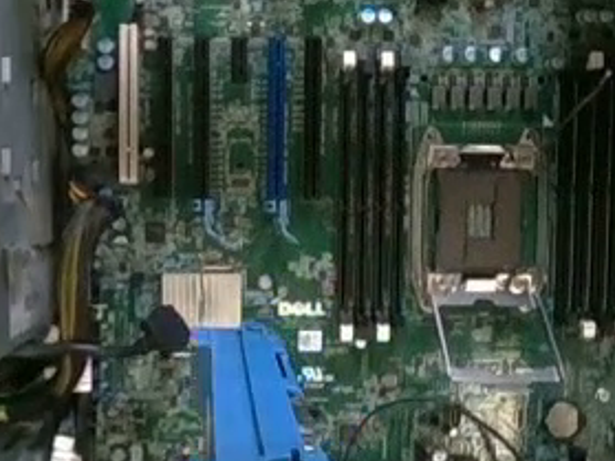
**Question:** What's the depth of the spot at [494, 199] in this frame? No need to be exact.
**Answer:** Approx. 20 in

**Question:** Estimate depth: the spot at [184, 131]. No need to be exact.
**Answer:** Approx. 19 in

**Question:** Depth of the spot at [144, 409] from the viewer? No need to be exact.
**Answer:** Approx. 19 in

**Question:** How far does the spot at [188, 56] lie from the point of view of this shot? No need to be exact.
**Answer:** Approx. 19 in

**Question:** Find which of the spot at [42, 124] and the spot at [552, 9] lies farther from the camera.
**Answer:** The spot at [552, 9]

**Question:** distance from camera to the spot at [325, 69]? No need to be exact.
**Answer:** Approx. 20 in

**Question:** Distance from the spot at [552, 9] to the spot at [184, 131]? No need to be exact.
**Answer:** Approx. 9 in

